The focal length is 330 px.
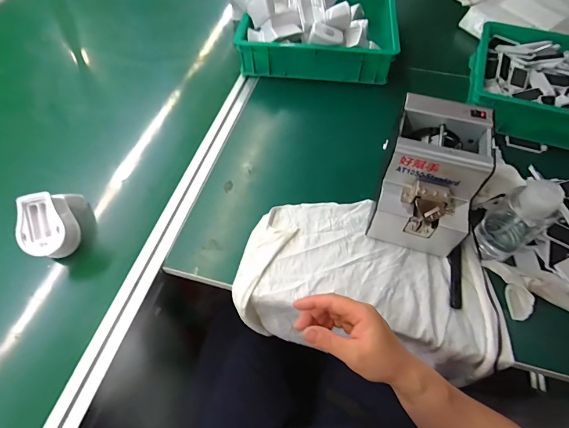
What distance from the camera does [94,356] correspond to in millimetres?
442

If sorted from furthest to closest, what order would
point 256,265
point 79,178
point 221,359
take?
point 79,178 > point 221,359 > point 256,265

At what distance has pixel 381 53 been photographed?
646 millimetres

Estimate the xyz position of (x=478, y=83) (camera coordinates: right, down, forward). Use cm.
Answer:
(35.0, -23.5, 59.8)

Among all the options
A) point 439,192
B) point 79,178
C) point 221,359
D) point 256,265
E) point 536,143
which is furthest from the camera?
point 79,178

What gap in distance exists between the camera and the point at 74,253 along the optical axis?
525mm

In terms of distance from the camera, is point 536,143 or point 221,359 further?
point 536,143

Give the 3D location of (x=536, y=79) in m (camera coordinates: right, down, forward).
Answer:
(0.500, -0.266, 0.657)

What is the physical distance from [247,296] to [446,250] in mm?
303

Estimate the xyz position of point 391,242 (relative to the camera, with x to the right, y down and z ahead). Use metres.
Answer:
(0.164, 0.043, 0.512)

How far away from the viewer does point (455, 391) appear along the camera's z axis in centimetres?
37.4

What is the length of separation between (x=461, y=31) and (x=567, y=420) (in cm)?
99.5

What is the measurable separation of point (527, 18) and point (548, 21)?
0.067 metres

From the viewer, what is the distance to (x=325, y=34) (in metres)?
0.652

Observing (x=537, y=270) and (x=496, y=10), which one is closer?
(x=537, y=270)

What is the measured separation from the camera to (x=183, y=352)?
557mm

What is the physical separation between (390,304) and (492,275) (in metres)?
0.151

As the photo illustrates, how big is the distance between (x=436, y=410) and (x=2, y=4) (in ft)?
4.366

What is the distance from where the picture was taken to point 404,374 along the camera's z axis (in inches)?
14.18

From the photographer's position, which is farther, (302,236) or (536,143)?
(536,143)

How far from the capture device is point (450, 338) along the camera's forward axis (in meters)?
0.439

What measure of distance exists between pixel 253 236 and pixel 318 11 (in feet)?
1.523

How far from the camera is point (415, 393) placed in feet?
1.181
